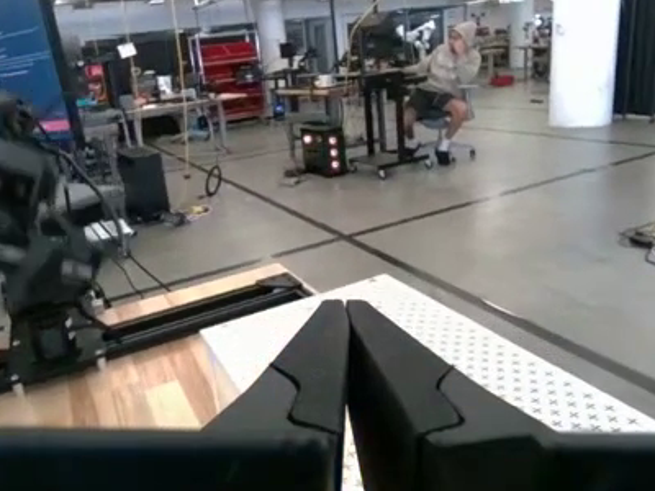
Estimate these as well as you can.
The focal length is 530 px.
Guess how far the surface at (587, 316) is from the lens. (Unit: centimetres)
236.2 centimetres
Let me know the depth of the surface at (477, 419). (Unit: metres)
0.063 metres
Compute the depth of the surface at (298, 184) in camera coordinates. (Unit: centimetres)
483.0 centimetres
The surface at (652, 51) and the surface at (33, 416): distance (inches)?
244.1 inches
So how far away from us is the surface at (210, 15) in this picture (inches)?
217.1 inches
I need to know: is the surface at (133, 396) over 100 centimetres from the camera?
no
